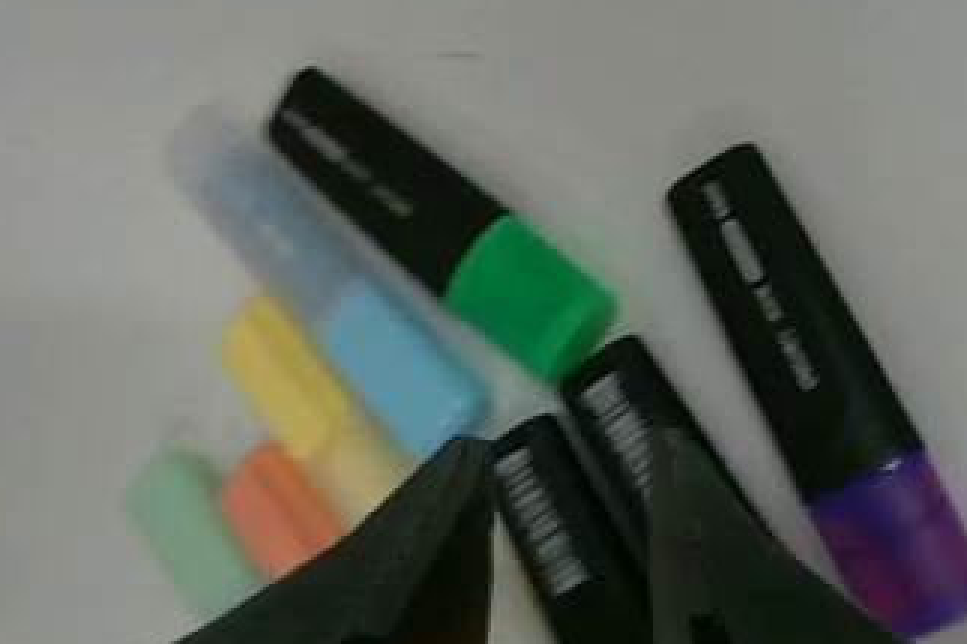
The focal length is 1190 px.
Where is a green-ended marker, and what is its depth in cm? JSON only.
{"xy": [402, 193], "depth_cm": 27.3}
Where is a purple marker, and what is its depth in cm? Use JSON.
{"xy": [881, 507], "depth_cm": 22.5}
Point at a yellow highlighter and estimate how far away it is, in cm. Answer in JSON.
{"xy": [327, 432], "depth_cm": 27.9}
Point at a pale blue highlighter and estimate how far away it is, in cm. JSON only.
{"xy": [396, 363], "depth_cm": 27.0}
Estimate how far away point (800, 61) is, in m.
0.25
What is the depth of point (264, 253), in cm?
29.0
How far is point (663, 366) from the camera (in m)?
0.26
